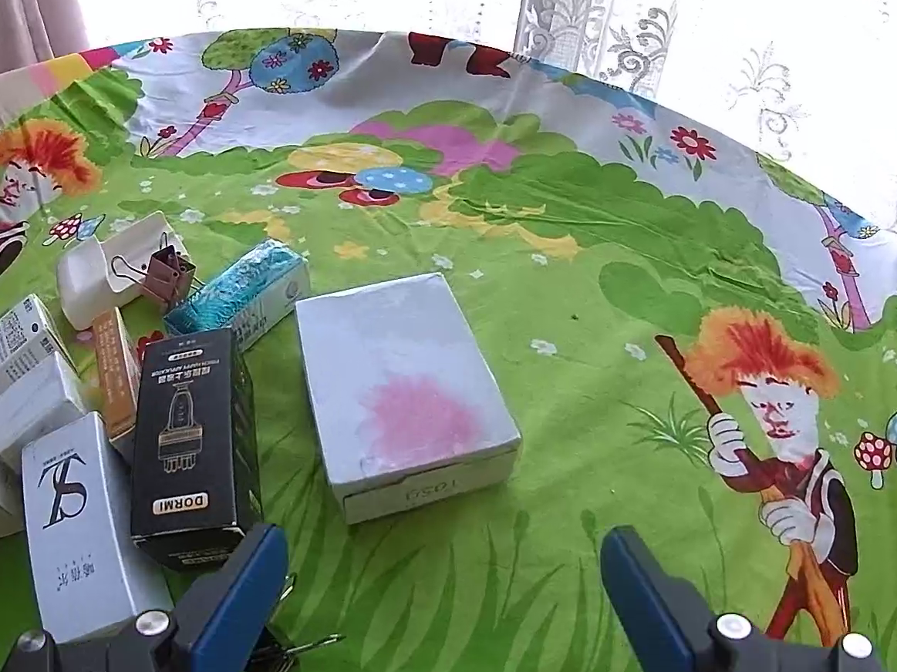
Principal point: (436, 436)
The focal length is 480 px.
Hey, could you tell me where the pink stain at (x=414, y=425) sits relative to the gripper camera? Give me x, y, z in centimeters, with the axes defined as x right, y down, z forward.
[-1.0, 0.9, 15.7]
